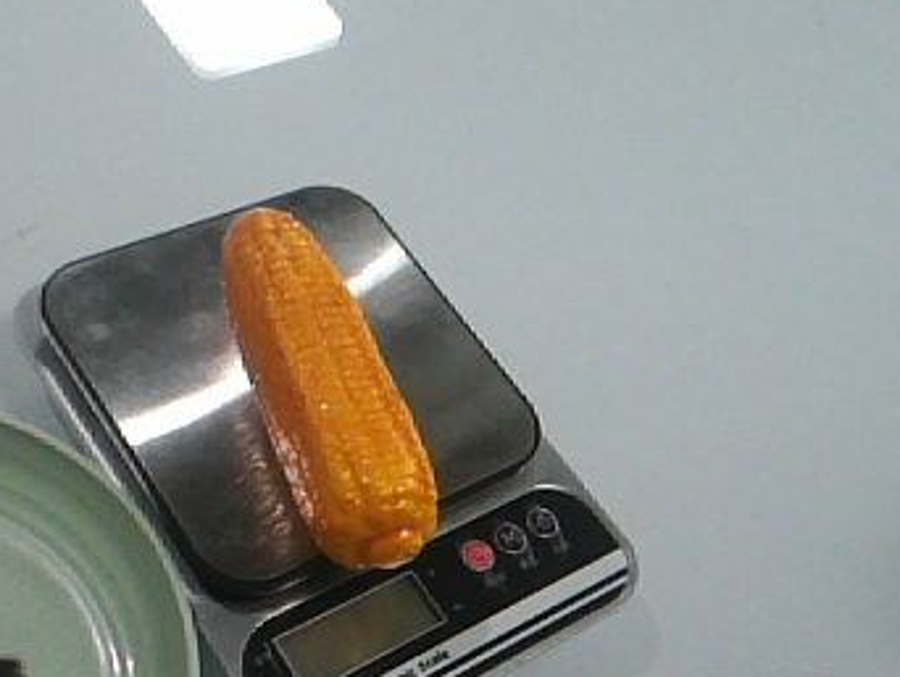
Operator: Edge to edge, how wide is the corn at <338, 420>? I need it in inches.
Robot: 1.6 inches
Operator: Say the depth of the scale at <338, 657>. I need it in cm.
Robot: 39.9 centimeters
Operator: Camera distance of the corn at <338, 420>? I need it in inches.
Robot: 15.2 inches
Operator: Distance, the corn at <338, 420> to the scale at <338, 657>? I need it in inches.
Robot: 2.9 inches
